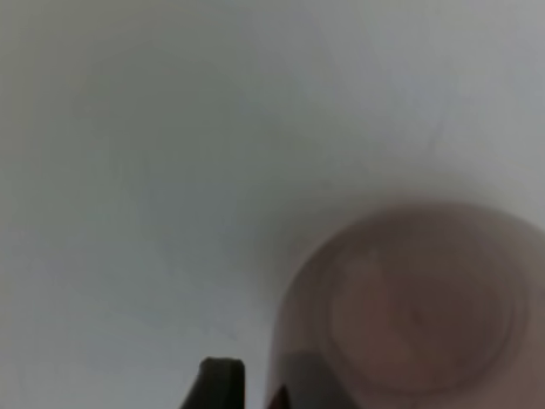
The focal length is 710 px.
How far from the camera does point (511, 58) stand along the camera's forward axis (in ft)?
0.441

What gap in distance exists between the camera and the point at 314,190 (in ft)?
0.466

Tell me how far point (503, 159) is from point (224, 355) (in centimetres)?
6.9

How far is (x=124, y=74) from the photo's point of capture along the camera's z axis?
13.1 cm

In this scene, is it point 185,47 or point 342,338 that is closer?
point 185,47

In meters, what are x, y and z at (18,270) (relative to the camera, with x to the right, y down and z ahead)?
(-0.051, 0.013, 0.141)

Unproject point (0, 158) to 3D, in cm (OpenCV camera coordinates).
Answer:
(-5.2, -0.9, 13.4)

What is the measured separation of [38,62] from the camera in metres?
0.129

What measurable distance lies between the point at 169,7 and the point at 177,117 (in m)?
0.020

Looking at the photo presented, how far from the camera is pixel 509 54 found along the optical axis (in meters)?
0.134

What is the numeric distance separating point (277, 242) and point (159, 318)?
1.14 inches

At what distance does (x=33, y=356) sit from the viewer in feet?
0.482

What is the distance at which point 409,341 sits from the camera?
156 mm

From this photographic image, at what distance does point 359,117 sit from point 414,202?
2.2cm

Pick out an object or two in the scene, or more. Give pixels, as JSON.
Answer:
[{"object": "cup", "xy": [436, 335]}]

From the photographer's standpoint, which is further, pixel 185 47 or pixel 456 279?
pixel 456 279

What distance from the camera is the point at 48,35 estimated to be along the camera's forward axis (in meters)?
0.127
